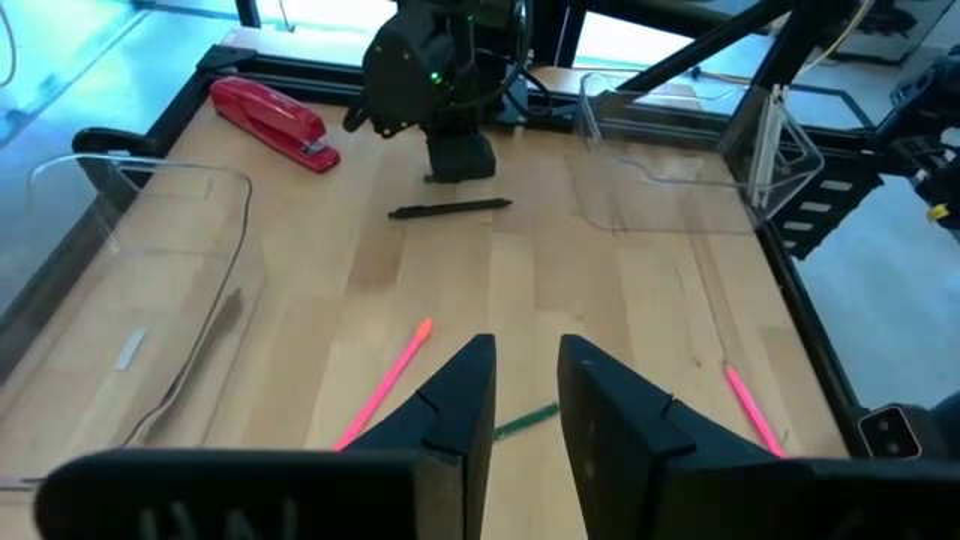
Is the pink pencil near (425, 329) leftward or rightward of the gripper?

Going by the photo, left.

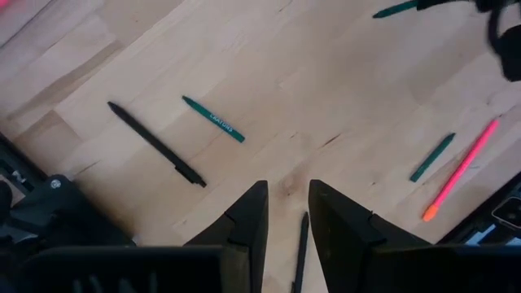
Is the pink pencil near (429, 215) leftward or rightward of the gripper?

Going by the photo, right.

